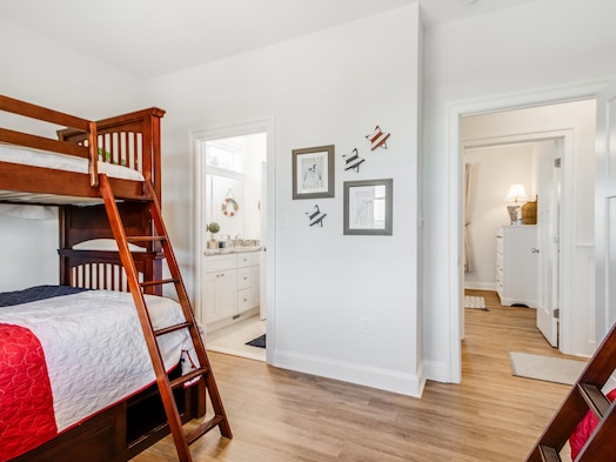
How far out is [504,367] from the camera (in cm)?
291

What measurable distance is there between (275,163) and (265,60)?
0.92 meters

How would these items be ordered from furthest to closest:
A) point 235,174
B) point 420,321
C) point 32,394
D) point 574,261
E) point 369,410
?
point 235,174 > point 574,261 > point 420,321 > point 369,410 > point 32,394

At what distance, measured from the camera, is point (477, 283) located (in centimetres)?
629

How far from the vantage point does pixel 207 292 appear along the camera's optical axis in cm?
362

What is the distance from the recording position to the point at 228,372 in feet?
9.06

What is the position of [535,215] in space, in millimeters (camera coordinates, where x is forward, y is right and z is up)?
(5101, 3272, 223)

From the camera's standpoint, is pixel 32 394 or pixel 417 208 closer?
pixel 32 394

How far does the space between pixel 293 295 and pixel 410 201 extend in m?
1.19

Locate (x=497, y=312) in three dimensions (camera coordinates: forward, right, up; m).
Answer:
(4.75, 2.55, -1.09)

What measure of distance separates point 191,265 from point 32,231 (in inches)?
51.8

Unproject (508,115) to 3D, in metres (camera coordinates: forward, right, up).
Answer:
(3.35, 1.91, 1.10)

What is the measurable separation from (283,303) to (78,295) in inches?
58.7

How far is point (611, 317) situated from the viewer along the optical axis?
203cm

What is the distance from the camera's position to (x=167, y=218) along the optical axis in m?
3.45

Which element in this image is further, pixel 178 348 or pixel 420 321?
pixel 420 321

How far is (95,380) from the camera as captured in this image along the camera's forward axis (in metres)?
1.47

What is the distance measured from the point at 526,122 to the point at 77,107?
4145mm

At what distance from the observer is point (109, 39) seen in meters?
2.79

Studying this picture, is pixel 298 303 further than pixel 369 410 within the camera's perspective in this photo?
Yes

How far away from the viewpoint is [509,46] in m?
2.45

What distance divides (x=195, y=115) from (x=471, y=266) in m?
5.38

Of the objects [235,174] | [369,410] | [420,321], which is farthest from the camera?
[235,174]
